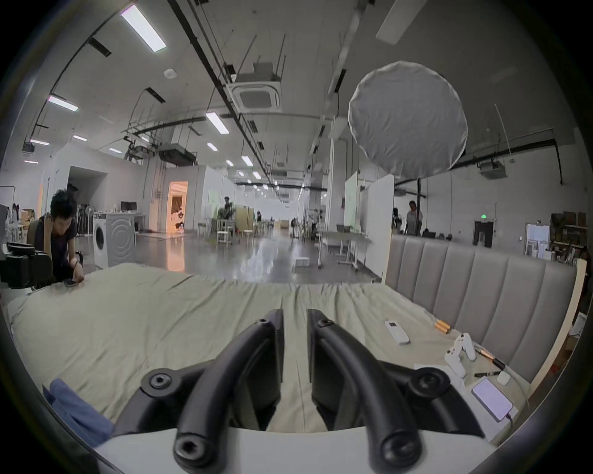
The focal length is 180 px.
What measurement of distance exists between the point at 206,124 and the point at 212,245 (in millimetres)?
4738

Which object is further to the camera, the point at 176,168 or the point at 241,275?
the point at 176,168

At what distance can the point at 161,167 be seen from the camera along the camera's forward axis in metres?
5.724

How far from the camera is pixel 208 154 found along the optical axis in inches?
262.28

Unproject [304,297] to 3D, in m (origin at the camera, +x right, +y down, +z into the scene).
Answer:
(0.043, 0.307, 0.866)

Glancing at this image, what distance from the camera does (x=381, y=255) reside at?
2.738m

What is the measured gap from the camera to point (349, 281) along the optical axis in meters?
2.620

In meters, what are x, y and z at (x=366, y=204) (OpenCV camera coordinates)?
(1.560, -0.744, 3.702)

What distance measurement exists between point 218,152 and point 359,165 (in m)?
6.159

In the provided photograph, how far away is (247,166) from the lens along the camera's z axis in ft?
24.054

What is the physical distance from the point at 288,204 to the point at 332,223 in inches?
88.56

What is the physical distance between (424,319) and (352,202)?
3.769 m

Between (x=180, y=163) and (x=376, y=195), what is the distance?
722.0 centimetres

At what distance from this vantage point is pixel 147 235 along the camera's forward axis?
487.2 centimetres

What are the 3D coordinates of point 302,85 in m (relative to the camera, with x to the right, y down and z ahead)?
(0.158, -4.379, 3.795)

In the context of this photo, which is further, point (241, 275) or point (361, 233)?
point (361, 233)

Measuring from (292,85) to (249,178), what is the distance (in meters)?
4.451

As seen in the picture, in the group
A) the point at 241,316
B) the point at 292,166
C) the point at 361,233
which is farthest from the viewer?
the point at 292,166

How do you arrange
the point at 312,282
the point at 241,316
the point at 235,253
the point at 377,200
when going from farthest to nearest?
the point at 235,253 > the point at 377,200 > the point at 312,282 > the point at 241,316

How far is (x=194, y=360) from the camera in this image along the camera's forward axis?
0.340 meters

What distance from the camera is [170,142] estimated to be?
17.076 feet

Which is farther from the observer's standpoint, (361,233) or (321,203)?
(321,203)

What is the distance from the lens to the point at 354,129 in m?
1.073
